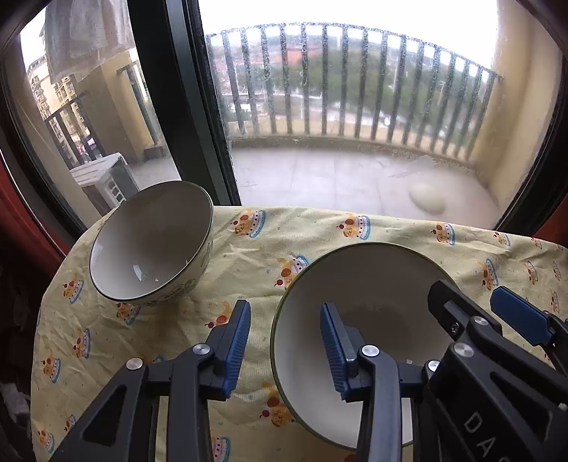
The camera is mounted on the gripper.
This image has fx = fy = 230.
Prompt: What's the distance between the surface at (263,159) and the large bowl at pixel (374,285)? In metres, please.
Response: 0.370 m

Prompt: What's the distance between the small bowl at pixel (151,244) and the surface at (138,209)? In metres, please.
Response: 0.039 m

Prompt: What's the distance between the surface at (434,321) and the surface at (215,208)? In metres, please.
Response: 0.256 m

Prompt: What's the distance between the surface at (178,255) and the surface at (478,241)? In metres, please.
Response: 0.355 m

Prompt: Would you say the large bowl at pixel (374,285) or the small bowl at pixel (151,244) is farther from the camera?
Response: The small bowl

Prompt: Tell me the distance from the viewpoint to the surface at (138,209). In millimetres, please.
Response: 200 mm

